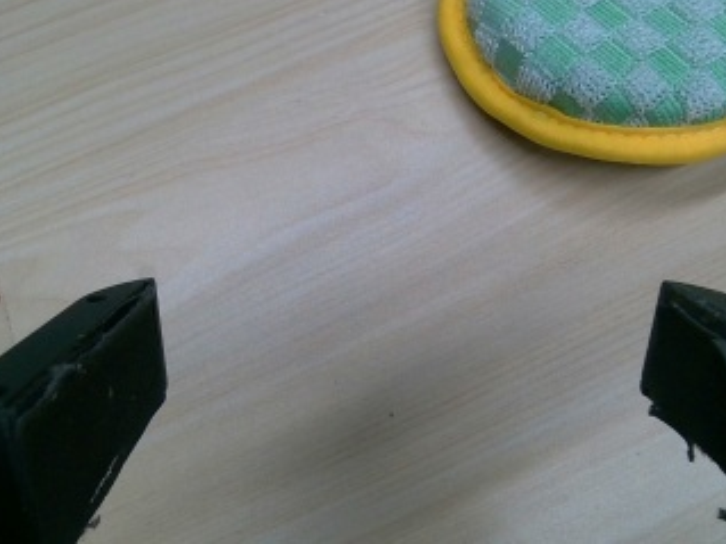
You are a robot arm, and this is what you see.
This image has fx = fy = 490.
<question>Pixel 672,165: less than 6 centimetres from camera? Return a boolean.</question>
<answer>false</answer>
<question>From the camera, how far is pixel 256,449? Reply in plain English.</question>
<answer>About 14.6 centimetres from the camera.</answer>
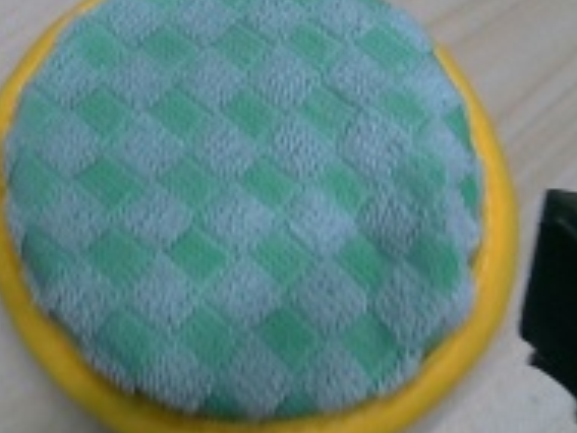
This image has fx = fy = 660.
<question>Pixel 319,428: less than 6 centimetres from camera? Return a boolean.</question>
<answer>false</answer>
<question>From the camera, how far is pixel 364,343? Reply in plain English.</question>
<answer>About 13.6 centimetres from the camera.</answer>
